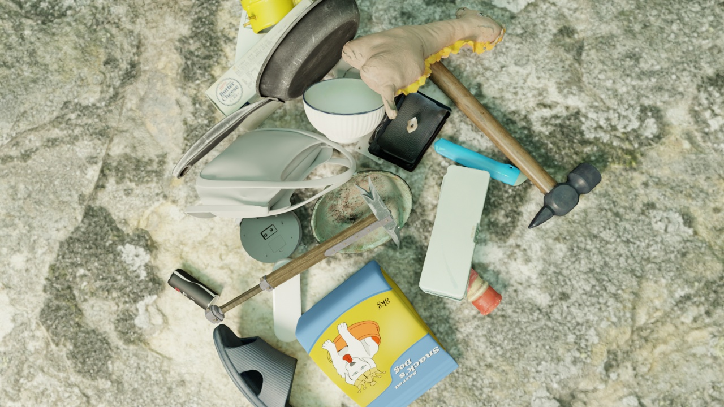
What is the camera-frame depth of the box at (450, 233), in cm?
76.3
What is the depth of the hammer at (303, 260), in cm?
76.5
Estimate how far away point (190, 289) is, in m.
0.816
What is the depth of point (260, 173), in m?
0.682
